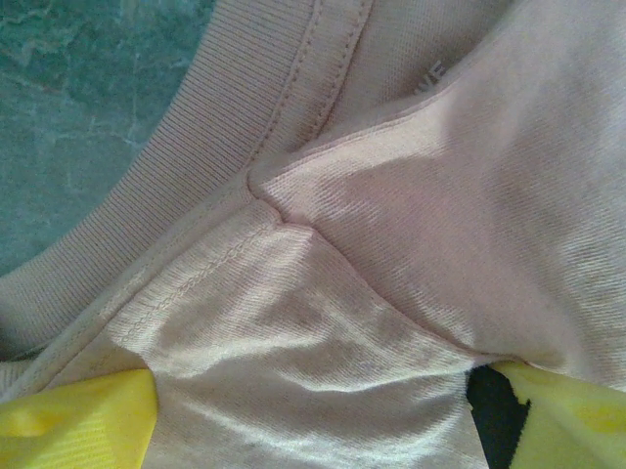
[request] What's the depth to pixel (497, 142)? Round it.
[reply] about 0.08 m
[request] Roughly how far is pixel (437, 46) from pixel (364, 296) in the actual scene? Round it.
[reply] about 0.05 m
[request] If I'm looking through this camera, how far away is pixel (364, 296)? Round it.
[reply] about 0.08 m
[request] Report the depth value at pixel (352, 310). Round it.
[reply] about 0.09 m
